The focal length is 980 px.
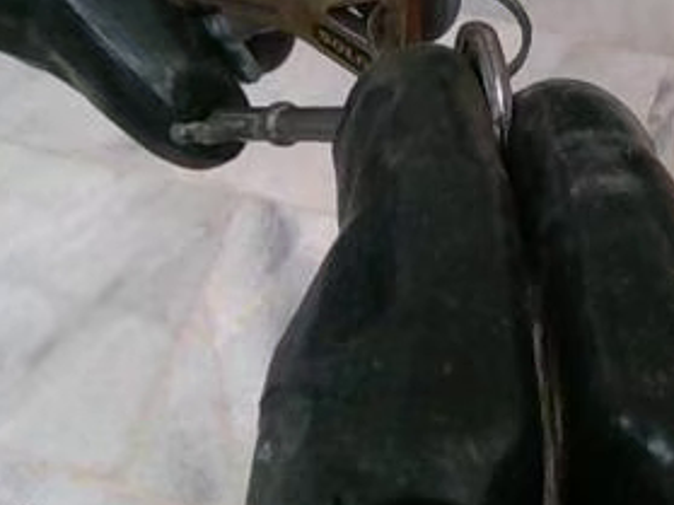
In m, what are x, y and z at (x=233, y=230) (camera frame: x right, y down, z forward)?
(-0.108, -0.024, 1.065)

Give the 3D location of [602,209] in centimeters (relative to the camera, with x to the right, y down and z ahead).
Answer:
(1.9, -0.3, 6.8)

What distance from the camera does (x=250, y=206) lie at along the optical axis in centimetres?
107.9

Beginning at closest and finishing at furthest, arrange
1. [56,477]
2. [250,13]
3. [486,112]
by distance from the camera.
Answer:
1. [486,112]
2. [250,13]
3. [56,477]

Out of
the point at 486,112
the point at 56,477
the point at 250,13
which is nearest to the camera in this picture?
the point at 486,112

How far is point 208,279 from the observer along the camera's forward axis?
3.405 ft

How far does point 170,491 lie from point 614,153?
0.90 metres

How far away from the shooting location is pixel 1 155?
3.763 ft

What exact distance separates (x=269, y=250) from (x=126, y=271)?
14.6 cm

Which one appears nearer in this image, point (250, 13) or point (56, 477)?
point (250, 13)

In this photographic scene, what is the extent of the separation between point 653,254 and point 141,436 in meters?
0.93

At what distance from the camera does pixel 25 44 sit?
0.487 ft

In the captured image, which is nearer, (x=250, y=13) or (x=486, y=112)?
(x=486, y=112)

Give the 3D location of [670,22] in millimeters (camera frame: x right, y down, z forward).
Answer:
(417, -286, 1161)

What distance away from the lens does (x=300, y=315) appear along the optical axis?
0.07 m

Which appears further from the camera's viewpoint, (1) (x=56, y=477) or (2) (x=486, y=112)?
(1) (x=56, y=477)

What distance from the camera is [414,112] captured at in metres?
0.08

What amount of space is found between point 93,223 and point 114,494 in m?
0.30

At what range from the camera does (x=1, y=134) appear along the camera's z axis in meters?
1.16

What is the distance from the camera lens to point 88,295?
1.04 meters

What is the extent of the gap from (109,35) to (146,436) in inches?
33.47

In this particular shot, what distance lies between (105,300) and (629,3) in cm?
71.7

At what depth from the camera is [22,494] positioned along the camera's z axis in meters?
0.94
